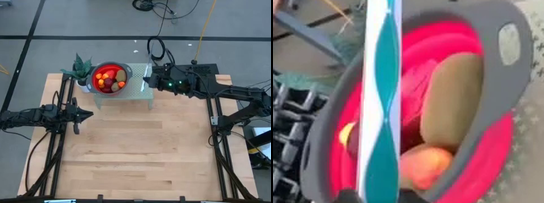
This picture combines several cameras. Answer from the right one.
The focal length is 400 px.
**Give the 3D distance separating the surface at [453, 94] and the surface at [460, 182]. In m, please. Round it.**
0.06 m

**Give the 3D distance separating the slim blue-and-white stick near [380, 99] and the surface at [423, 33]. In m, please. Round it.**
0.27 m

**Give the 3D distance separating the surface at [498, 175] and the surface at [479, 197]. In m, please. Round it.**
0.02 m

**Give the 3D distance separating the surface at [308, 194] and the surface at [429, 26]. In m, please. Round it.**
0.19 m

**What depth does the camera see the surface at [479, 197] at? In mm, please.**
310 mm

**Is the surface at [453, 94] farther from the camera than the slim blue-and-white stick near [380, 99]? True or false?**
true

